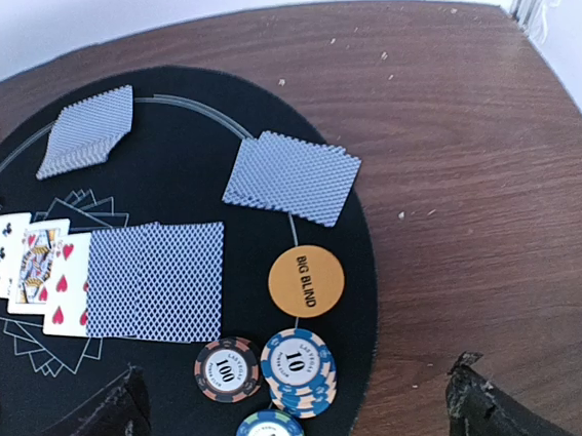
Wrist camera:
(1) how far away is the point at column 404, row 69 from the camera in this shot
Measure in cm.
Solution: Roughly 31.4 cm.
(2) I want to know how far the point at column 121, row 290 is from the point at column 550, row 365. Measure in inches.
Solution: Roughly 12.3 in.
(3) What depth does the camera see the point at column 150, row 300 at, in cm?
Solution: Roughly 22.5 cm.
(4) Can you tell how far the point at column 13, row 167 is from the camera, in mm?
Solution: Roughly 304 mm.
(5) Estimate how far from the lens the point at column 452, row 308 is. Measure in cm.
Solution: Roughly 20.9 cm.
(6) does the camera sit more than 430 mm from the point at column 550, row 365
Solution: No.
